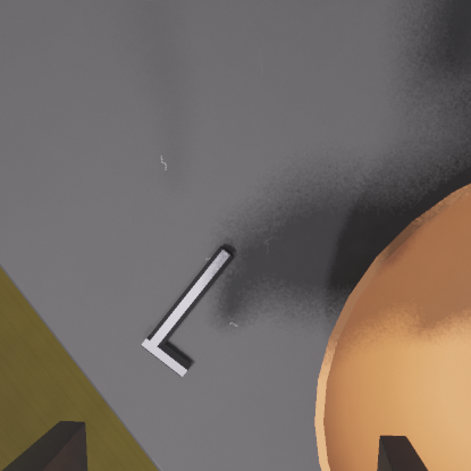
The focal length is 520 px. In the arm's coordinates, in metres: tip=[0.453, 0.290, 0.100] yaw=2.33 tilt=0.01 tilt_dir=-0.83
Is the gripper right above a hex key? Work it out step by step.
Hex key: pixel (183, 311)
Going straight down, the gripper lands at: (257, 346)
Offset right in the image ≈ -0.030 m
Offset up in the image ≈ 0.015 m
Image right, in the arm's axes = (cos(yaw), sin(yaw)) = (cos(2.33), sin(2.33)) = (-0.688, 0.725)
Image up, in the arm's axes = (-sin(yaw), cos(yaw)) = (-0.725, -0.688)
Move = offset right × image right + offset up × image up = -0.030 × (-0.688, 0.725) + 0.015 × (-0.725, -0.688) = (0.010, -0.032) m
New position = tip + move = (0.453, 0.290) + (0.010, -0.032) = (0.463, 0.258) m
Length of the move = √(0.010² + (-0.032)²) = 0.034 m
Lined up (within 0.02 m)? 0.034 ≥ 0.02, so no
